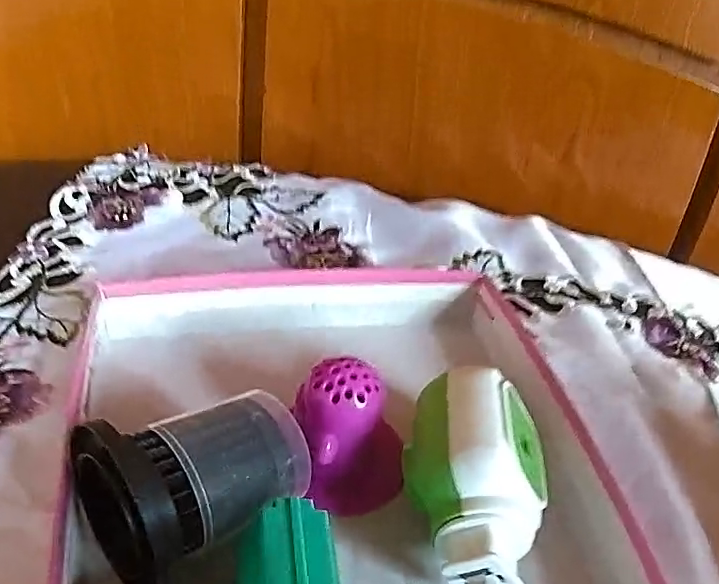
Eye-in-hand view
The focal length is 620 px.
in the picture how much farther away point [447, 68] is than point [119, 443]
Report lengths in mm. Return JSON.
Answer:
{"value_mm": 289}
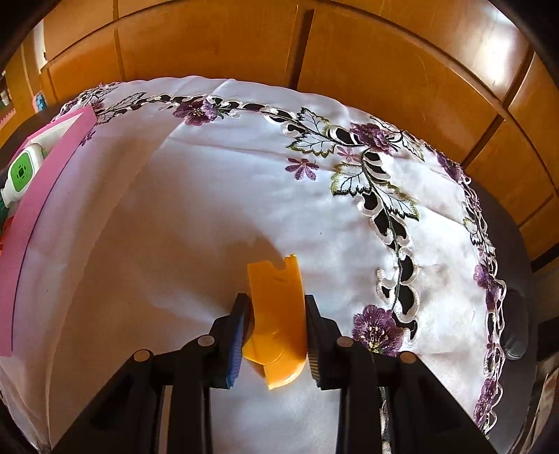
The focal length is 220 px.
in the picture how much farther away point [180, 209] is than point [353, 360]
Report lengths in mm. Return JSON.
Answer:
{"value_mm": 74}
